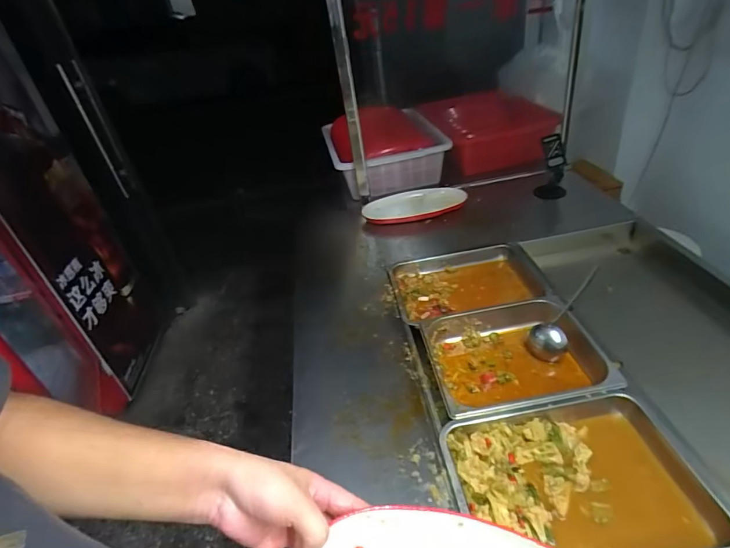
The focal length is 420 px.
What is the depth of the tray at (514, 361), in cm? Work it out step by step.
Endpoints: (442, 400), (617, 364)
Real size ≈ 35.6 cm
Apparent size = √((617 − 442)² + (400 − 364)²) = 179 px
Distance = focal length × real size ÷ apparent size = 420 × 35.6 ÷ 179 = 83.5 cm
